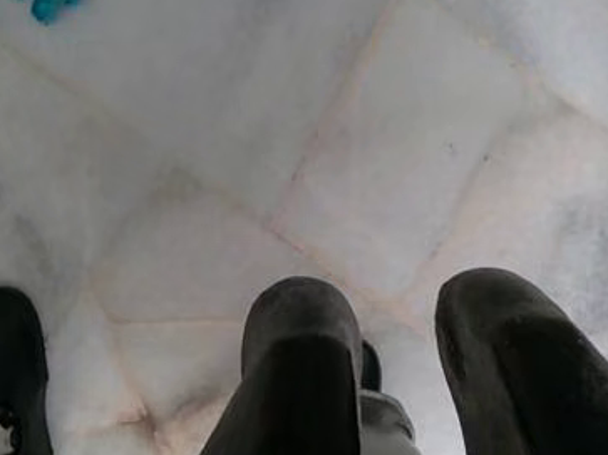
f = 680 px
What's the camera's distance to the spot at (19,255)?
Looks like 64.2 centimetres.
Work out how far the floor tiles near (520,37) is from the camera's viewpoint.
I'd say 63.5 centimetres.
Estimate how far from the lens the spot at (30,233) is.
About 64.3 centimetres.
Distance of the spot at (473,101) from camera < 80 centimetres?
Yes
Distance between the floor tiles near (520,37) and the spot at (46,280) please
I'd say 49.9 centimetres.
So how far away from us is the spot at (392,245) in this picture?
The depth is 63.0 centimetres.
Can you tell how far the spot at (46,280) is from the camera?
The camera is 63.8 centimetres from the spot at (46,280).
